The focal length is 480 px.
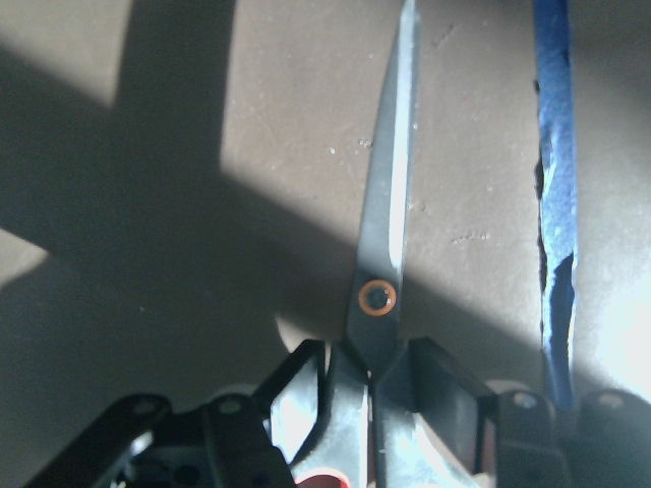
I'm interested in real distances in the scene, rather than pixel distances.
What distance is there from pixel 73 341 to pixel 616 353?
0.177m

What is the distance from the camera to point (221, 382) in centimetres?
15.7

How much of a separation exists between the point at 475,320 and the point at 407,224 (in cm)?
3.9

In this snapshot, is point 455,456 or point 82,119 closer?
point 455,456

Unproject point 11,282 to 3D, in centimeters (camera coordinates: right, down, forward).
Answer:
(-10.2, 1.3, 15.0)

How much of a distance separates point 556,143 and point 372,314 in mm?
75

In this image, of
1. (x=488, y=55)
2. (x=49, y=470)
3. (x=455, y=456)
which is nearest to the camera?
(x=49, y=470)

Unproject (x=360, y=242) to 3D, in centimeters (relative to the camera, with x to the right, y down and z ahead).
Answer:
(0.8, 0.0, 14.3)

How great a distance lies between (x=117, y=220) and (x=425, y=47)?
0.105m

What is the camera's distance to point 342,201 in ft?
0.476

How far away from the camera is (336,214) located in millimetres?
146

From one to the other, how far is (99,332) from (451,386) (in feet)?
0.365

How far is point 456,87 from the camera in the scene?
0.453ft

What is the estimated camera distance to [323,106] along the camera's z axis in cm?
13.9

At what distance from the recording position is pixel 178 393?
158mm

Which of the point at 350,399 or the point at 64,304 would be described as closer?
the point at 350,399

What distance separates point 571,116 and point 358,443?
0.367 feet

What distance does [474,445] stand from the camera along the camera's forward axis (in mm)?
107

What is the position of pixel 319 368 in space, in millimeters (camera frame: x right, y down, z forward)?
(-4, 36, 136)

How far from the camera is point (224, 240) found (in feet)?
0.484

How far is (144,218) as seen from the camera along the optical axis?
0.146 metres

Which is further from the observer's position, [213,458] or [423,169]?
[423,169]

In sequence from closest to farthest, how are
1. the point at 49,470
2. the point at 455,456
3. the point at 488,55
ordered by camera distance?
the point at 49,470, the point at 455,456, the point at 488,55
